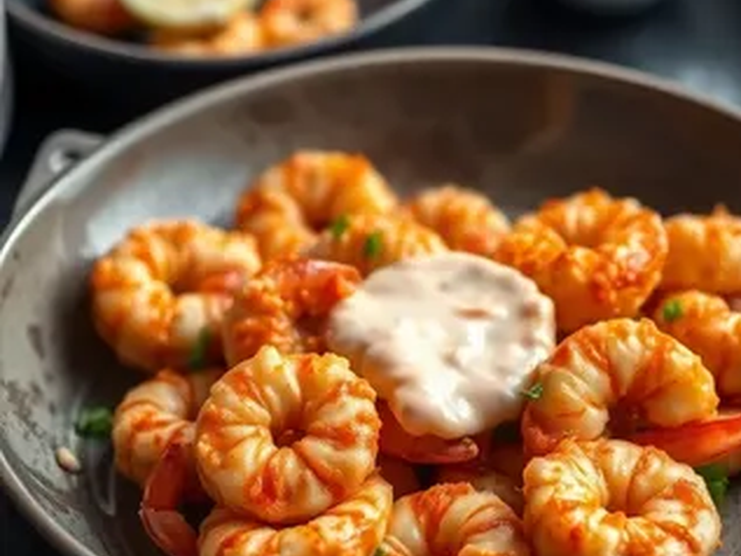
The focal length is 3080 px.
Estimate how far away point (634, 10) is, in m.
1.037
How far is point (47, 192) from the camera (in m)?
0.901
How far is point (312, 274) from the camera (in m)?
0.862
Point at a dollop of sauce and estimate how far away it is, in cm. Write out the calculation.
Position in the image: (445, 342)
Opposite edges: (328, 330), (552, 349)
Apparent size = √((552 - 328)² + (349 - 330)²) = 225 px
Real size ≈ 6.2 cm
Distance from the camera = focal length × real size / apparent size = 3080 × 6.2 / 225 = 84.9 cm
